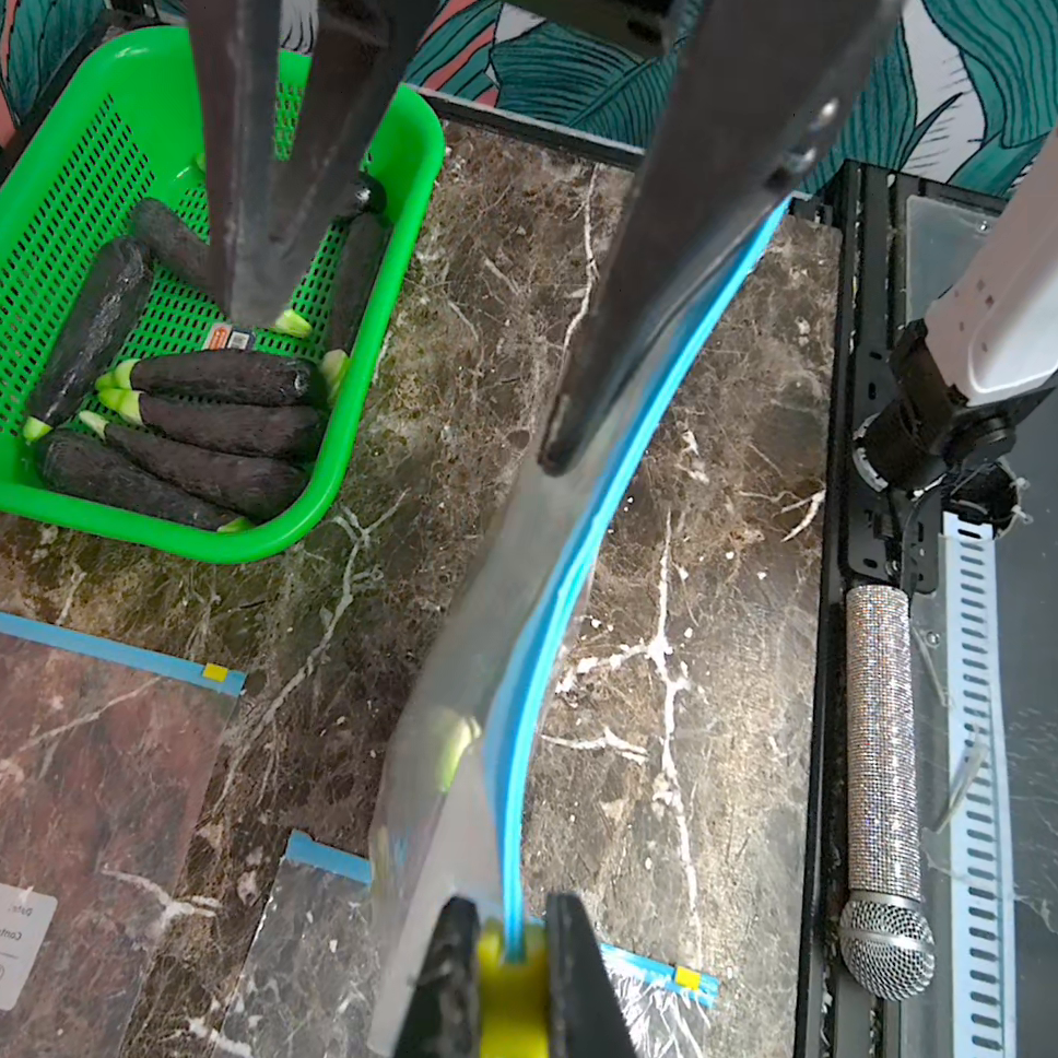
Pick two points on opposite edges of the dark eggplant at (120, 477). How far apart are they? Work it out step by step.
Physical size ~ 13.3 cm
Endpoints: (37, 450), (238, 517)
Size in pixels = sqrt((238 - 37)**2 + (517 - 450)**2) = 212 px
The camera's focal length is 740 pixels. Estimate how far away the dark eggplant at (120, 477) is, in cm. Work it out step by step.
Distance from the camera = focal length * physical size / size in pixels = 740 * 13.3 / 212 = 46.4 cm
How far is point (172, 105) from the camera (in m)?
0.591
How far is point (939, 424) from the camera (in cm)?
47.6
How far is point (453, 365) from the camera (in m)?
0.585
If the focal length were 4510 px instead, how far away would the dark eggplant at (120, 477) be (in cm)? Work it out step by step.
Distance from the camera = focal length * physical size / size in pixels = 4510 * 13.3 / 212 = 282.9 cm
